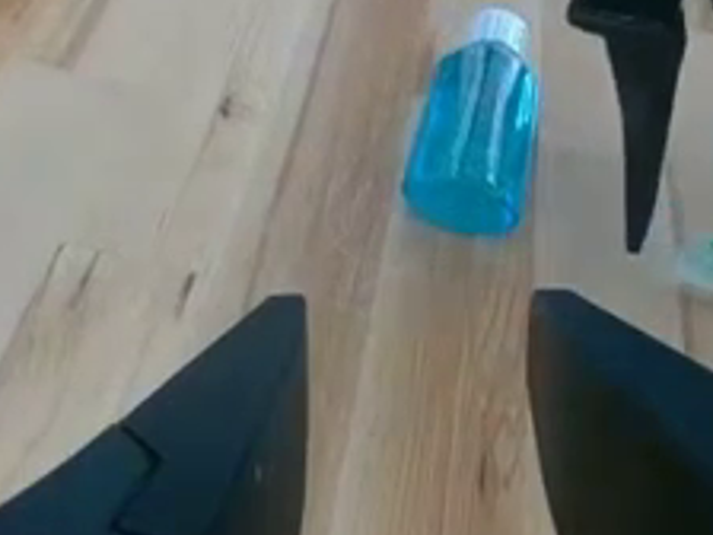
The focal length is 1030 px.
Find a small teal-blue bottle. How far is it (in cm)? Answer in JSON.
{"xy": [479, 122], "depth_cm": 31.7}
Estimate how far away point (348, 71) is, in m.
0.356
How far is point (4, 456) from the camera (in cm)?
23.4
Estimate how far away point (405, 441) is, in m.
0.252
